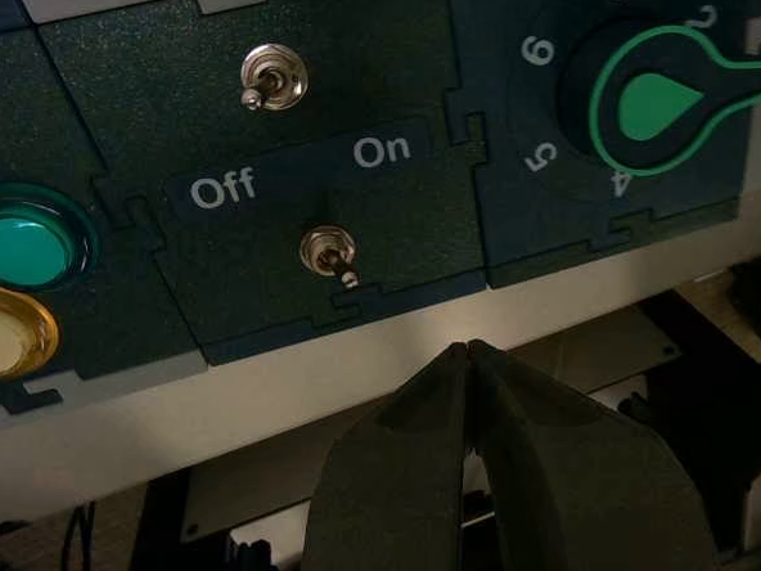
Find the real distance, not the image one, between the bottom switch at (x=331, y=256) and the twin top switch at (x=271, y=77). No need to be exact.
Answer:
About 5 centimeters.
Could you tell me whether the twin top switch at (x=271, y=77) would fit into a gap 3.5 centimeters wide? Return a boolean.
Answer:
True
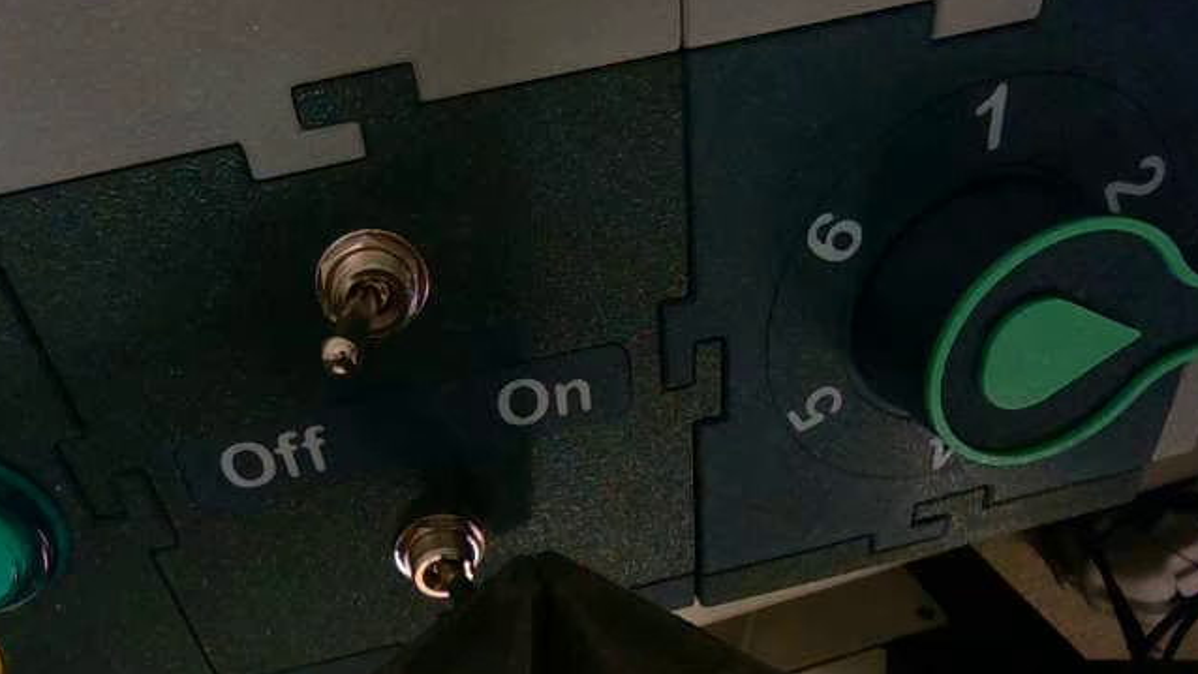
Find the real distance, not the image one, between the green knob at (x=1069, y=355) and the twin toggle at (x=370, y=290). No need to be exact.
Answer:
About 11 centimeters.
